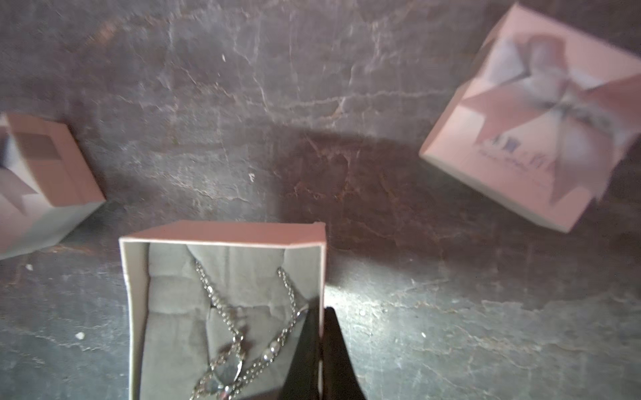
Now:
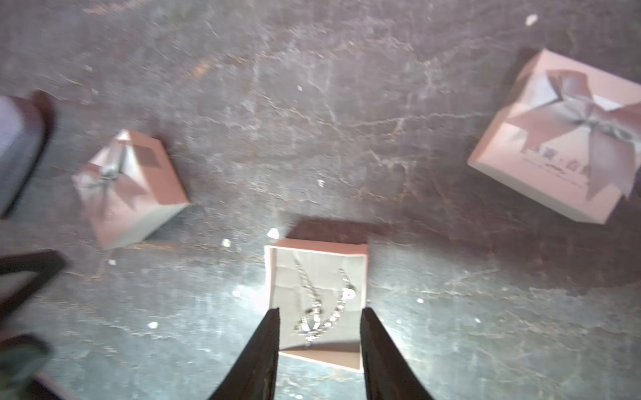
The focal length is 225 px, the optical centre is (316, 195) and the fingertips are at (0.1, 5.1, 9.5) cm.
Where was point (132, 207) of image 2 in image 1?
[20, 209]
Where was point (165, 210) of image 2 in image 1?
[67, 211]
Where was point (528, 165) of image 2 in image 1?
[485, 159]
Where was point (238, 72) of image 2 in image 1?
[150, 36]
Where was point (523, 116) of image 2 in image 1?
[482, 96]
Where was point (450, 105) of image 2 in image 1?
[401, 80]
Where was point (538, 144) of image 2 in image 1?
[499, 133]
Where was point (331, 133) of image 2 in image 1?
[261, 116]
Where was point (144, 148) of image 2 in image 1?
[36, 136]
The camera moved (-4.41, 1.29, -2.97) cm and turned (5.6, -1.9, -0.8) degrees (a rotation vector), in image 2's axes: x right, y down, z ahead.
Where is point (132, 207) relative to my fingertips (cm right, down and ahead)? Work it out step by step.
In image 1: (20, 209)
Lens distortion: small
Corrected for the turn = (20, 209) rotated by (-5.6, 1.9, 0.8) degrees = (37, 226)
Parallax in x = 37 - 132 = -95 px
Pixels from centre = 37 - 316 = -279 px
Depth = (focal length * move right - pixels from centre * move ahead) / parallax = (225 * (-4.41) - (-279) * (-2.97)) / (-95) = (-992.25 - 828.63) / (-95) = -1820.88 / (-95) = 19.2 cm
Right of the camera = (x - centre x) * depth / focal length = (132 - 316) * 19.2 / 225 = -15.7 cm
Down from the camera = (y - centre y) * depth / focal length = (207 - 195) * 19.2 / 225 = 1.0 cm
From the fingertips = (right, down, depth) - fingertips = (-15.7, 1.0, 19.2) - (0.1, 5.1, 9.5) = (-15.8, -4.1, 9.7) cm
If I closed now, would that point be between the fingertips? no
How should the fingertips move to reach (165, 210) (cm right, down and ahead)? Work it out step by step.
In image 1: (67, 211)
Lens distortion: small
Corrected for the turn = (67, 211) rotated by (-5.6, 1.9, 0.8) degrees = (80, 229)
Parallax in x = 80 - 165 = -85 px
Pixels from centre = 80 - 316 = -236 px
Depth = (focal length * move right - pixels from centre * move ahead) / parallax = (225 * (-4.41) - (-236) * (-2.97)) / (-85) = (-992.25 - 700.92) / (-85) = -1693.17 / (-85) = 19.9 cm
Right of the camera = (x - centre x) * depth / focal length = (165 - 316) * 19.9 / 225 = -13.4 cm
Down from the camera = (y - centre y) * depth / focal length = (210 - 195) * 19.9 / 225 = 1.3 cm
From the fingertips = (right, down, depth) - fingertips = (-13.4, 1.3, 19.9) - (0.1, 5.1, 9.5) = (-13.5, -3.8, 10.4) cm
If I closed now, would that point be between the fingertips? no
